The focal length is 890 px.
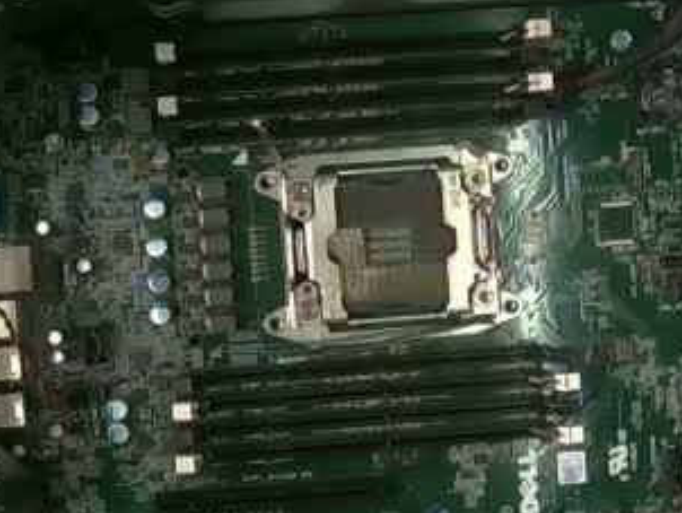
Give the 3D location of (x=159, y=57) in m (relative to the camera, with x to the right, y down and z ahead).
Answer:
(-0.069, -0.075, 0.331)

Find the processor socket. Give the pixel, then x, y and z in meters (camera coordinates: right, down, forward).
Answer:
(387, 242), at (0.017, -0.005, 0.361)

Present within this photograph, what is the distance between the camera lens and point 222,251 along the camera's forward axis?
347 mm

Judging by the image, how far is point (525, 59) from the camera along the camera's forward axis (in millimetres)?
359

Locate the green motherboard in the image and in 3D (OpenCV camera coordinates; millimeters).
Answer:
(633, 218), at (116, -15, 380)

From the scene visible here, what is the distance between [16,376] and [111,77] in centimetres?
12.3

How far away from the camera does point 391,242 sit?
36.1 centimetres

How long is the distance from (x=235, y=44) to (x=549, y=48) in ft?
0.415

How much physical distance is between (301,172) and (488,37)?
0.303 ft

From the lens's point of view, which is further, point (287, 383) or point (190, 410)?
point (287, 383)

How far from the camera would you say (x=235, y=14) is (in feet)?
1.156

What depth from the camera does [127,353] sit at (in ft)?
1.135

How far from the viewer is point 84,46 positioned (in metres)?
0.344

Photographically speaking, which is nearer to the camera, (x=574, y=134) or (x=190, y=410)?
(x=190, y=410)

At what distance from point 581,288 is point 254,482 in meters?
0.153

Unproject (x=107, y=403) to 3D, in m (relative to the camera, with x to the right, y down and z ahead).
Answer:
(-0.093, 0.058, 0.343)

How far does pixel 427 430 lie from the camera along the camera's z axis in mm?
364

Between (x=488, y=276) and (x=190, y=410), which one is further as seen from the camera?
(x=488, y=276)

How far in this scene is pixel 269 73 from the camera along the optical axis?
354mm
